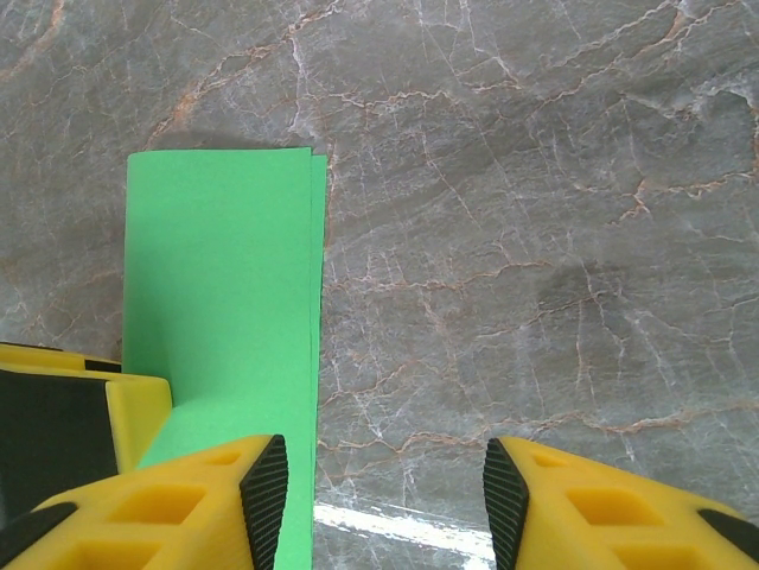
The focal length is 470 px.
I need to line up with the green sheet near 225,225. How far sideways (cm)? From here, 6.9 cm to the left.
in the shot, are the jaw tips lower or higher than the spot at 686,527 The jaw tips are higher in the shot.
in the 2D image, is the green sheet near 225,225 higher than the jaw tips Yes.
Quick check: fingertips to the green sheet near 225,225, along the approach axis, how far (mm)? About 122 mm.
